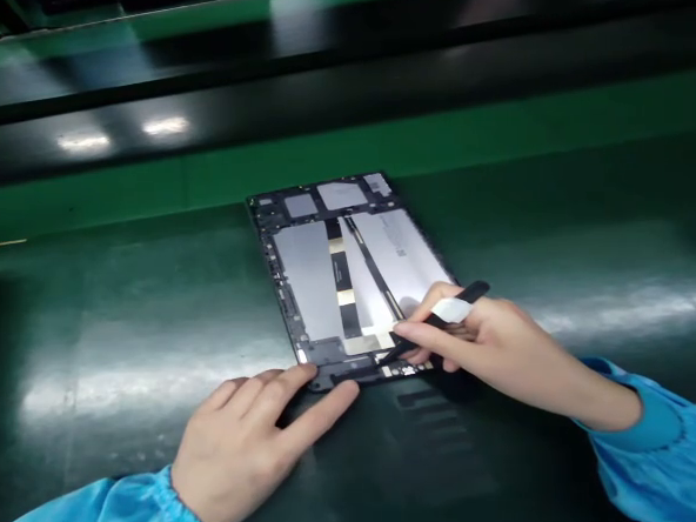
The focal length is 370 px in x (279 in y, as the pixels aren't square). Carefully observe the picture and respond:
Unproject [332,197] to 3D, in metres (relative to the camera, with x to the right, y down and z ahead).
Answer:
(-0.016, -0.086, 0.385)

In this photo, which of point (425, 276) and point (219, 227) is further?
point (219, 227)

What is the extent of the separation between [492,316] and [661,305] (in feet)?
0.677

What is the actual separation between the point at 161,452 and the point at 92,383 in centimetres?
9.2

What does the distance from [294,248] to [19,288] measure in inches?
11.71

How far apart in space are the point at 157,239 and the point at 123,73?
25.80 inches

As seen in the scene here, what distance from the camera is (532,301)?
1.260ft

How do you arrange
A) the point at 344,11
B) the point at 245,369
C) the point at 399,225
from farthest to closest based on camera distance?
1. the point at 344,11
2. the point at 399,225
3. the point at 245,369

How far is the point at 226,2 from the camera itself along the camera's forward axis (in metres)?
0.648

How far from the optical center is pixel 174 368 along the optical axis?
32.8 cm

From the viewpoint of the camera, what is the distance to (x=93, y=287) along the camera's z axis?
34.8cm

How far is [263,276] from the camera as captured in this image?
0.369 meters

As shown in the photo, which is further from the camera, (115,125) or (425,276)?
(115,125)

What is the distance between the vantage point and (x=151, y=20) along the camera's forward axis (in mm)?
605

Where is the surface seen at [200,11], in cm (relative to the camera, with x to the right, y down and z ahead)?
(-29.2, -68.1, 63.3)

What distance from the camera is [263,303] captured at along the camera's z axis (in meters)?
0.361

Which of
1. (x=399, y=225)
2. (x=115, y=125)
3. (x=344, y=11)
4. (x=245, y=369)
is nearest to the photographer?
(x=245, y=369)

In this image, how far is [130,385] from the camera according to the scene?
316 millimetres

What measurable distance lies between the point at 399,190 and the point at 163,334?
0.298 meters

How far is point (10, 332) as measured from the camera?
12.65 inches

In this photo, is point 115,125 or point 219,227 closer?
point 219,227

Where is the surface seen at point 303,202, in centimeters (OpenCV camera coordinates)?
(-4.5, -7.9, 38.1)

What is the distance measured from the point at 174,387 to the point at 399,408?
18.2 centimetres
